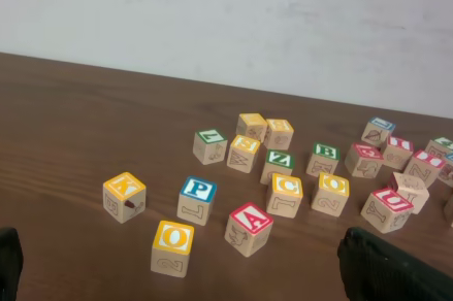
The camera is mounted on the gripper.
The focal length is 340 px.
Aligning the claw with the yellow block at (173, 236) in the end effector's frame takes 3 millimeters left and 126 millimeters down.
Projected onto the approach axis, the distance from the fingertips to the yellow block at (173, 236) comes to 134 millimeters.
